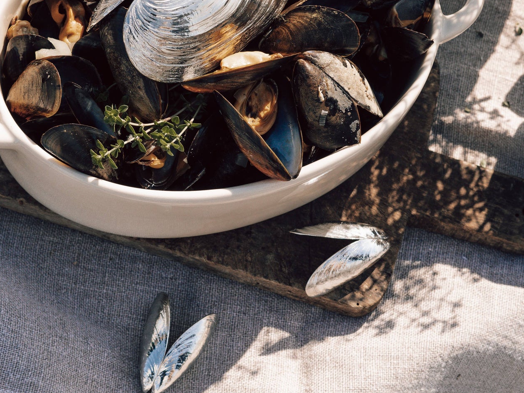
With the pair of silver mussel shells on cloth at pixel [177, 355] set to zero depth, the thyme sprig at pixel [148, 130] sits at -3.4 inches.
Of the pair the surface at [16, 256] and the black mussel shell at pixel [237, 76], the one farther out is the surface at [16, 256].
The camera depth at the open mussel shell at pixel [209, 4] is 17.6 inches.
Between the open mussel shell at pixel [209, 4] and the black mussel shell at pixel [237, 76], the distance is 1.6 inches.
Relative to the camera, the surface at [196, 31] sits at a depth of 17.7 inches.
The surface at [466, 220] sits 23.0 inches from the camera.
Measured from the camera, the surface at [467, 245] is 23.8 inches away.
